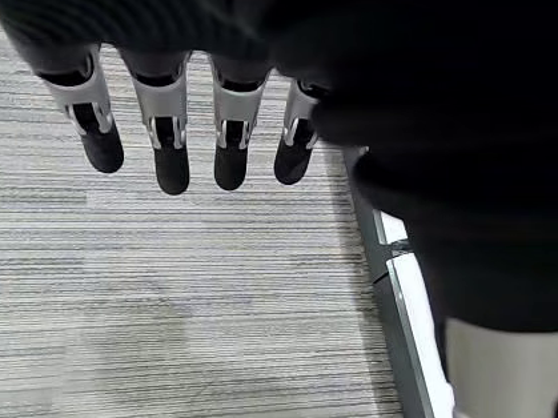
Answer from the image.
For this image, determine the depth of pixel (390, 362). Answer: 54.9 cm.
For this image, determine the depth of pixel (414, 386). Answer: 48.8 cm.
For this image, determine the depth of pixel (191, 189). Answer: 59.8 cm.
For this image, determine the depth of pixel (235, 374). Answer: 49.3 cm.
